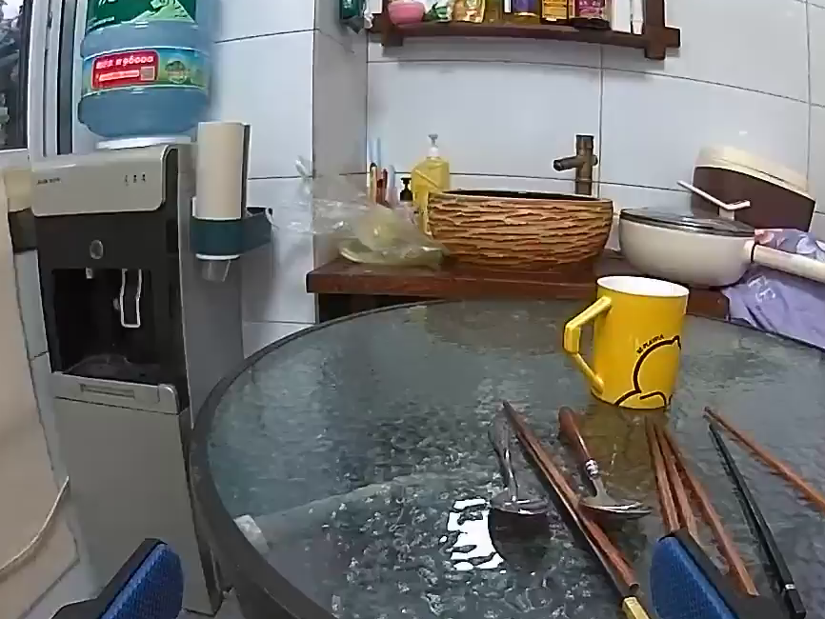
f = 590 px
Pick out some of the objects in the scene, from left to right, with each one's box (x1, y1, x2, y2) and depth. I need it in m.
1. water dispenser: [33, 140, 244, 612]; 0.969 m
2. yellow soap bottle: [411, 133, 451, 231]; 1.371 m
3. metal spoon: [490, 412, 548, 517]; 0.360 m
4. yellow mug: [563, 276, 689, 409]; 0.481 m

